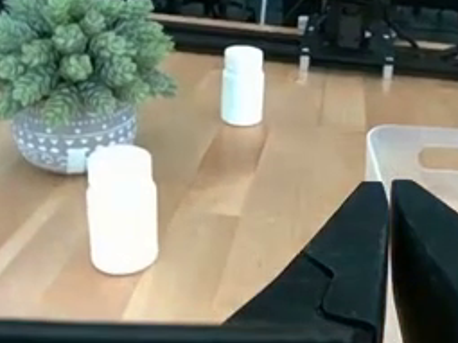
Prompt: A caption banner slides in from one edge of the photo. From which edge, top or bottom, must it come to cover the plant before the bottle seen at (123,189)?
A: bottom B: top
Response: B: top

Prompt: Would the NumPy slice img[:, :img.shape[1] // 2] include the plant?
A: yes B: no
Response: A: yes

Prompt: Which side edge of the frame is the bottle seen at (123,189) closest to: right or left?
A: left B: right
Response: A: left

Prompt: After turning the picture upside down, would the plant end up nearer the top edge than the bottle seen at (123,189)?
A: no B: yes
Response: A: no

